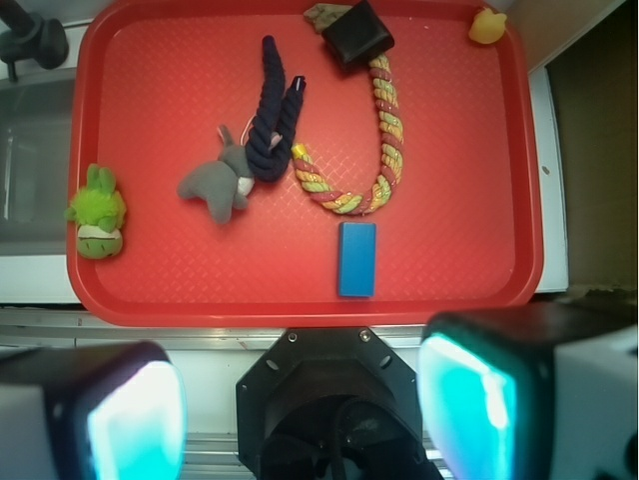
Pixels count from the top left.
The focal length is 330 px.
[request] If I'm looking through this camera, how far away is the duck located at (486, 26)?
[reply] 279 millimetres
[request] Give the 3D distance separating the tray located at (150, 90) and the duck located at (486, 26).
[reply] 308 millimetres
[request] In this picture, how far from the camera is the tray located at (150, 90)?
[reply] 283 millimetres
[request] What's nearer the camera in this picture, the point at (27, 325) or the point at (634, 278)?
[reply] The point at (634, 278)
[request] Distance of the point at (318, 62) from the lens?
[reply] 293 millimetres
